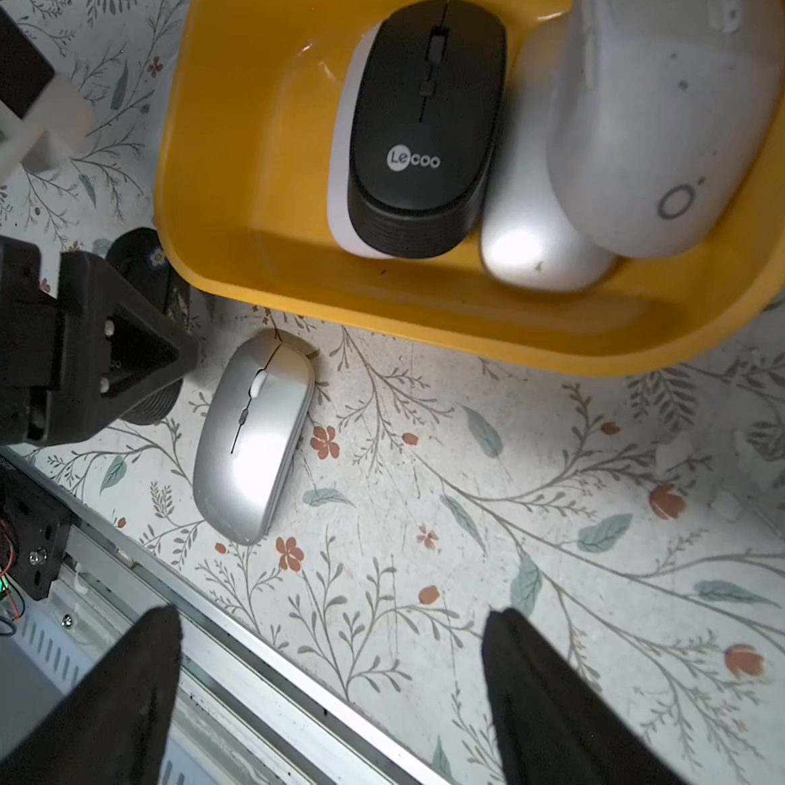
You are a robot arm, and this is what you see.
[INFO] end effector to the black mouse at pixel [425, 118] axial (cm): 14
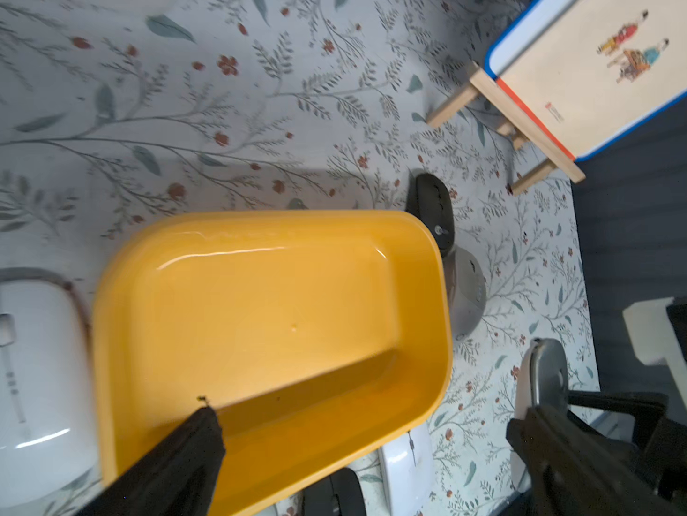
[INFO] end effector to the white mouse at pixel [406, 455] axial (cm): 11
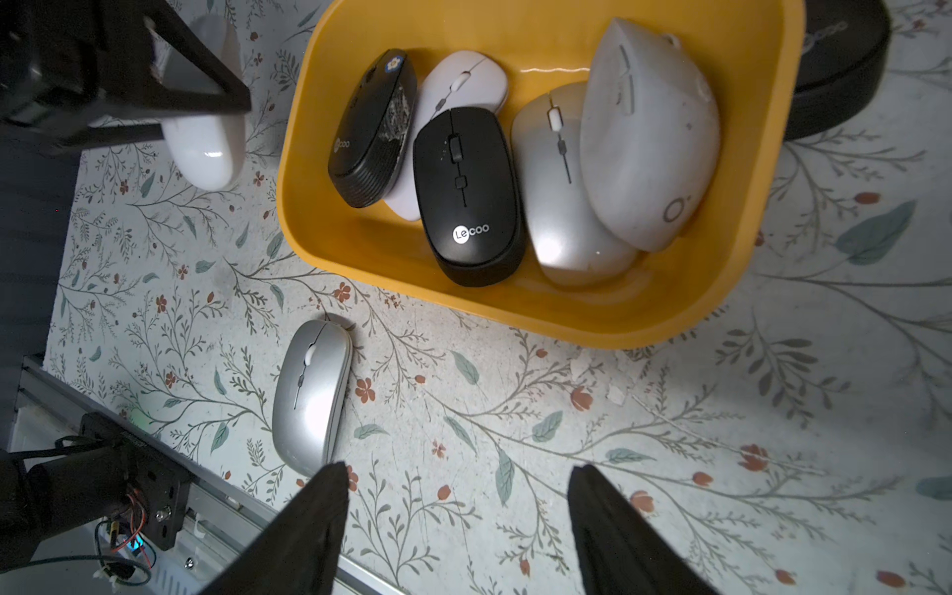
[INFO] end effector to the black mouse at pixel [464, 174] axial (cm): 14
